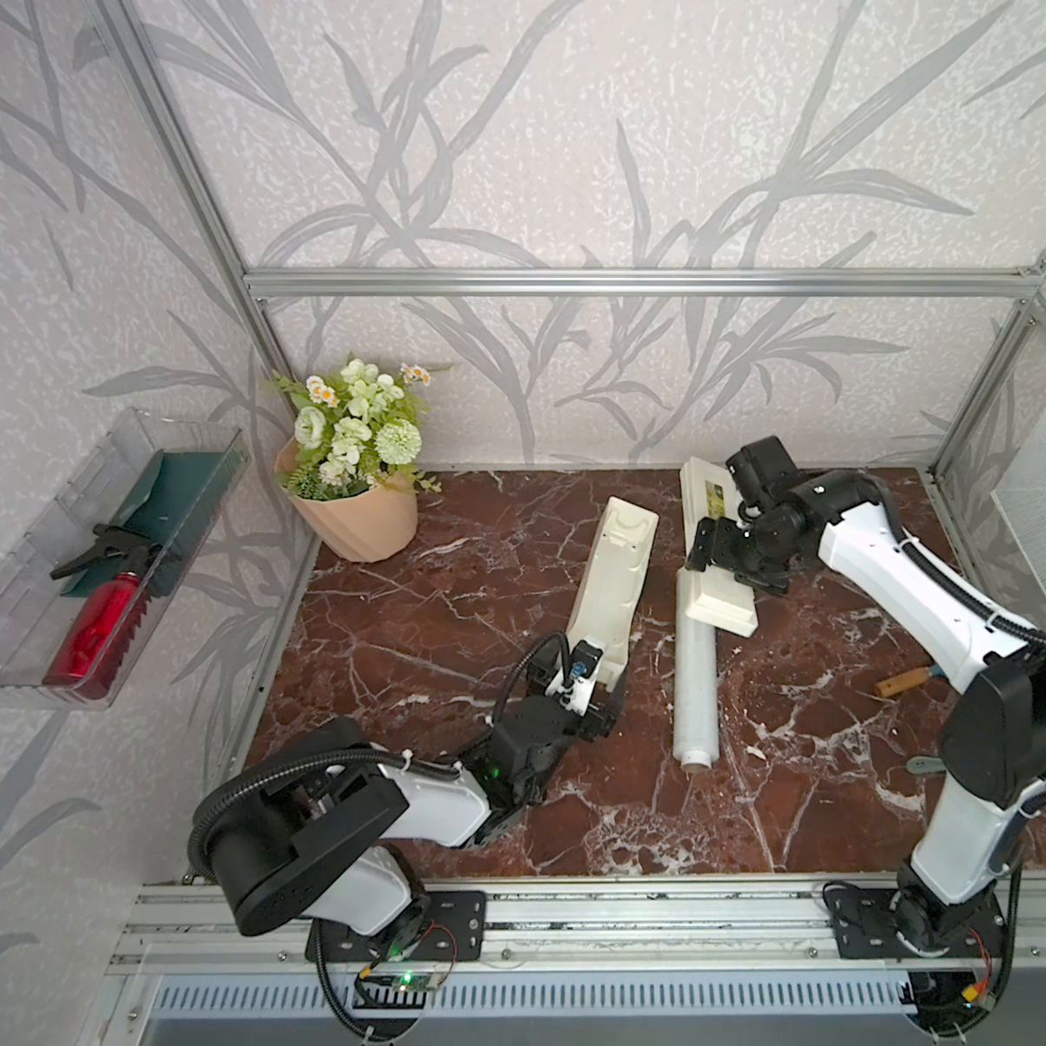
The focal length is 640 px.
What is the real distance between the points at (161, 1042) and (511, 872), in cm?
40.4
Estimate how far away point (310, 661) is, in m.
0.975
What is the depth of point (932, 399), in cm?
116.6
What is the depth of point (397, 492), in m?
0.974
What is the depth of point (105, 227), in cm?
72.6
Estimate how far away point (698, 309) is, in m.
1.029
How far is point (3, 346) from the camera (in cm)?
60.4
